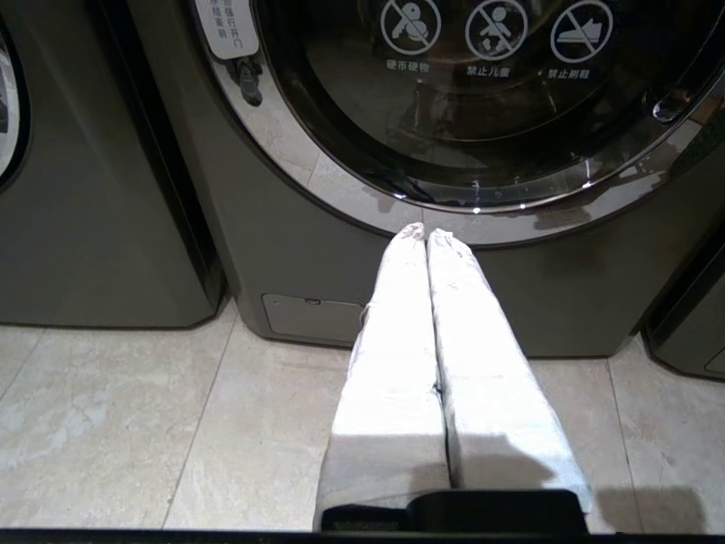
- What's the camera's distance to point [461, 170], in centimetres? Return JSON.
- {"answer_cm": 54.7}
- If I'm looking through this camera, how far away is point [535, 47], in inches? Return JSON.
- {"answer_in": 17.1}
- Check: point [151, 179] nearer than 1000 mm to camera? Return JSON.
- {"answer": true}
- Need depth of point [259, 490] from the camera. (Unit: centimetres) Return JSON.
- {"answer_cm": 71.7}
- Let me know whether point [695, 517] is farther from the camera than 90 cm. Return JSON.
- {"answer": false}
